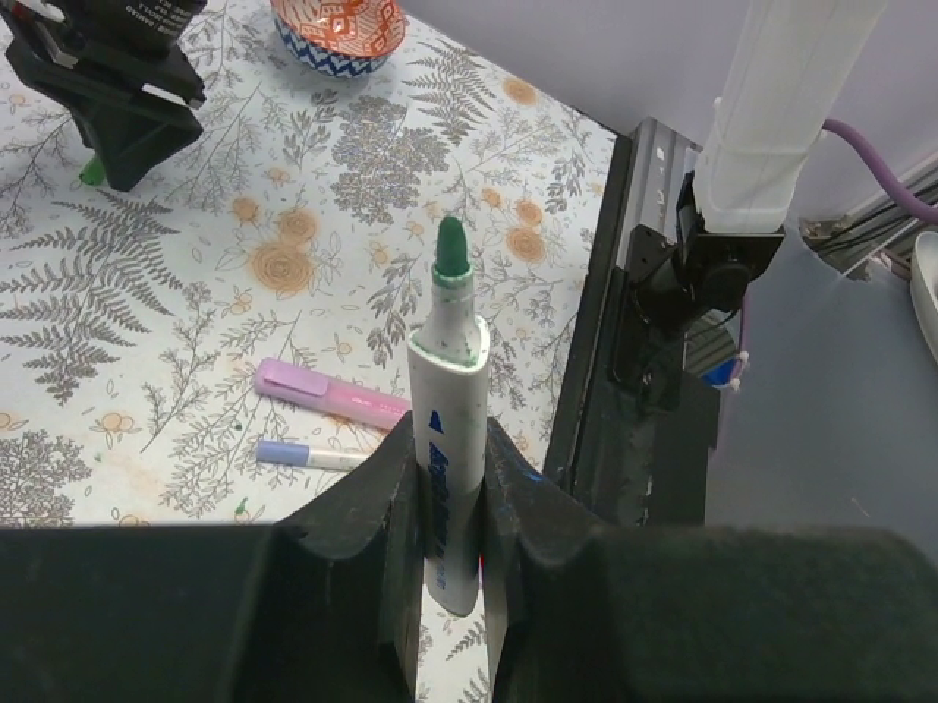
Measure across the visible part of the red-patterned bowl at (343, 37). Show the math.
Actual size ≈ 10.5 cm
Edge pixels: (283, 38), (402, 38)
Size in the image = 402 - 283 = 119 px
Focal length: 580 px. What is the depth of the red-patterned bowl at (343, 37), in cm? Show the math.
Distance from the camera = focal length * actual size / size in the image = 580 * 10.5 / 119 = 51.2 cm
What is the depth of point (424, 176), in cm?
51.3
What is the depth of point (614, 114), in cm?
70.1
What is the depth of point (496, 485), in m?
0.095
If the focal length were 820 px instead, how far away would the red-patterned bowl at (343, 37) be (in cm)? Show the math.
Distance from the camera = focal length * actual size / size in the image = 820 * 10.5 / 119 = 72.4 cm
